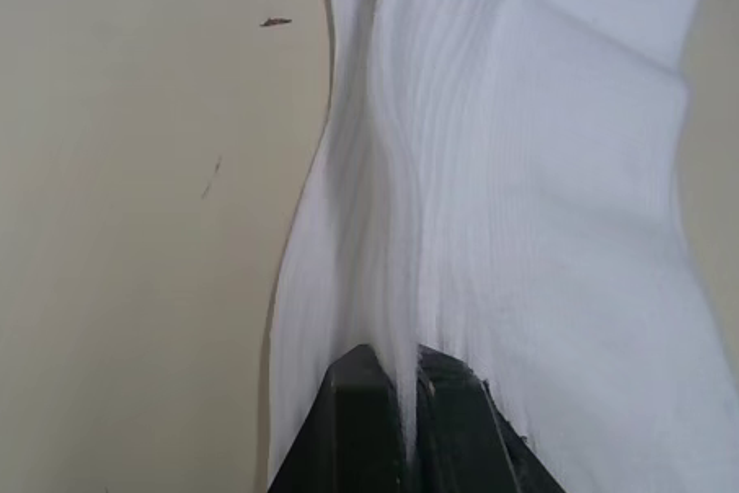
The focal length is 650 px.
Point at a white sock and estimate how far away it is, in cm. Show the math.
Position in the image: (488, 216)
Opposite edges: (276, 302), (703, 302)
Size in the image = 703 - 276 = 427 px
Physical size ≈ 7.8 cm
Depth = focal length * physical size / size in the image = 650 * 7.8 / 427 = 11.9 cm
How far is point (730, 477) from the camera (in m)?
0.099
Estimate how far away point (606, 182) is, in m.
0.125
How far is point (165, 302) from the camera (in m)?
0.114
